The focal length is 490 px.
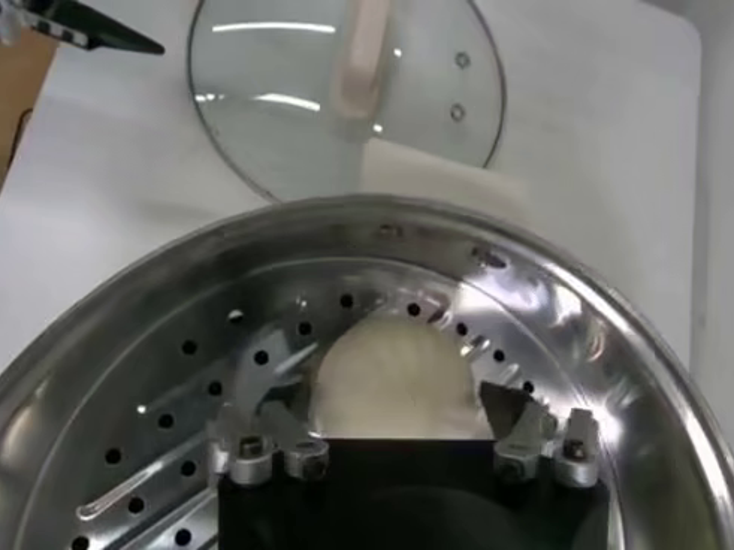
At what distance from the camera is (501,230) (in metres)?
0.236

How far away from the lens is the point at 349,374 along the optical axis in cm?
23.4

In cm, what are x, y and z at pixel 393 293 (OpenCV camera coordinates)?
(1.4, 1.0, 25.4)

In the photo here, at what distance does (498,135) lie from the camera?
1.453ft

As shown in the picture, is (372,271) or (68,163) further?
(68,163)

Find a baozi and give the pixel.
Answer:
(390, 366)

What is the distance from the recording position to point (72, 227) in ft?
1.193

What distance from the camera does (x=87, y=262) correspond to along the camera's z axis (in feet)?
1.185

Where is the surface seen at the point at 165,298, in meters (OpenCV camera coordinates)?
(-0.096, 0.011, 0.234)

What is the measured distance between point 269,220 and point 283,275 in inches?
1.22

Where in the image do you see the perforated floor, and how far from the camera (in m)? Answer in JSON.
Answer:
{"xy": [160, 432], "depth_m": 0.241}

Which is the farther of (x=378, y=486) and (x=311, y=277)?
(x=311, y=277)

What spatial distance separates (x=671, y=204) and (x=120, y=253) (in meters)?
0.500

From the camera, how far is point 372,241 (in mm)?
246

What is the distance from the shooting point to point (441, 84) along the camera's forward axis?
0.446 m

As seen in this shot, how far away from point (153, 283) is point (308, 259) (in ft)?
0.241

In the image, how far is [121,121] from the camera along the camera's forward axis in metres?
0.385

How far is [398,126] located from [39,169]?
28.4cm

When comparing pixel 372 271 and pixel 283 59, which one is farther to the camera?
pixel 283 59
